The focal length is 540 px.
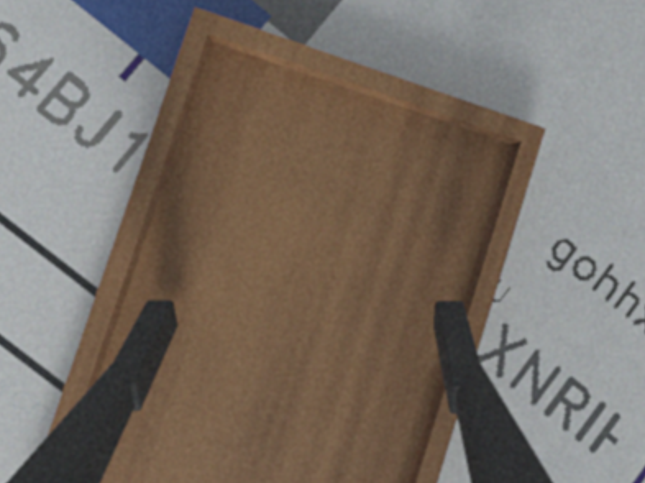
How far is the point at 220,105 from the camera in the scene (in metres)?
0.155

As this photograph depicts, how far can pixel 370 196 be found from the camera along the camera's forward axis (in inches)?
6.23

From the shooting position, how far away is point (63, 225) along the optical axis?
0.158 meters

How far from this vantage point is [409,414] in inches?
6.39

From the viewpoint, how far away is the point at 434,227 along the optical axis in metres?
0.159

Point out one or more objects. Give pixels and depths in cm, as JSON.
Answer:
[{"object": "tray", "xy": [291, 317], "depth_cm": 15.9}]
